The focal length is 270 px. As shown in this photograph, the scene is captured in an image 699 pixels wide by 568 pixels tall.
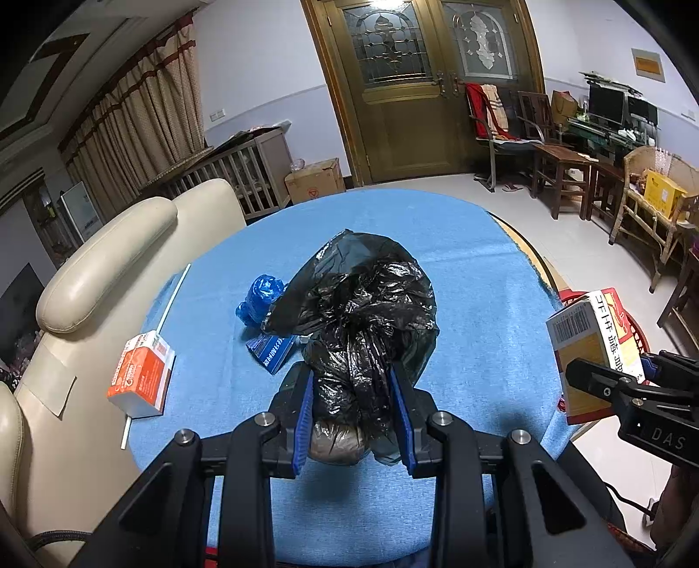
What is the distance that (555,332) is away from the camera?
0.135 meters

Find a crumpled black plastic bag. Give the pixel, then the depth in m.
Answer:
(362, 332), 0.122 m

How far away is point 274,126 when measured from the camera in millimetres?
2064

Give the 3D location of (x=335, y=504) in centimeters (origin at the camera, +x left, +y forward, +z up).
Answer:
(1.3, 21.3, -20.7)

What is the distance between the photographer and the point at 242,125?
7.234 feet

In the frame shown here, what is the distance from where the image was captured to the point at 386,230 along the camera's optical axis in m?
0.579

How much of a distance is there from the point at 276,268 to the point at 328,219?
22.1 centimetres

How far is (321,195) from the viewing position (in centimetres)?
228.0

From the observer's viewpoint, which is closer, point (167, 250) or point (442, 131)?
point (167, 250)

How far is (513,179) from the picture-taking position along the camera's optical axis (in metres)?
2.146

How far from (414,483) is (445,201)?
0.630 m

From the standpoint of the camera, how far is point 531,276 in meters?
0.369

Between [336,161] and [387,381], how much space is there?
2.623 meters

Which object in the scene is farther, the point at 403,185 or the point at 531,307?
the point at 403,185

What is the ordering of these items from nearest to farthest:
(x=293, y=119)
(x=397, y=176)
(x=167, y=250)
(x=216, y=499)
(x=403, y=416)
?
(x=403, y=416) → (x=216, y=499) → (x=167, y=250) → (x=293, y=119) → (x=397, y=176)

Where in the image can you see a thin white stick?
(161, 323)

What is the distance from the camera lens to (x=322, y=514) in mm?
206

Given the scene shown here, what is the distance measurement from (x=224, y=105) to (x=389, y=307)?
120.69 inches

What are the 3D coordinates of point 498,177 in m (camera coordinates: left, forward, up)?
(-1.524, 2.228, 1.230)

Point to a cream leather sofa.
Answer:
[105,271]

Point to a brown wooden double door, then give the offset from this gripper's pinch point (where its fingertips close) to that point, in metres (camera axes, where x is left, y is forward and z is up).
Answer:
[419,88], offset (-0.677, 1.778, 2.034)
